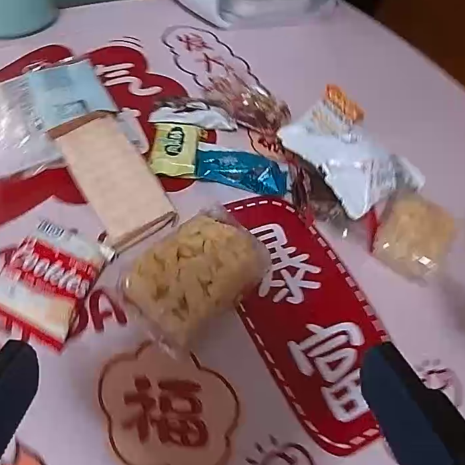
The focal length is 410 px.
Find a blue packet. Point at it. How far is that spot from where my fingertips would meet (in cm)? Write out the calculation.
Where the fingertips would meet: at (193, 340), depth ≈ 13.1 cm
Blue packet: at (243, 170), depth ≈ 33.1 cm
Forward = object depth - fingertip depth = 33.1 - 13.1 = 20.0 cm
Right of the fingertips ≈ 4.0 cm
Down from the fingertips ≈ -8.6 cm
Straight-line distance = √(forward² + right² + down²) = √(20.0² + 4.0² + (-8.6)²) = 22.1 cm
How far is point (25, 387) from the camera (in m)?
0.100
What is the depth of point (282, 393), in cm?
24.0
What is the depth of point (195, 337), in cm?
25.1
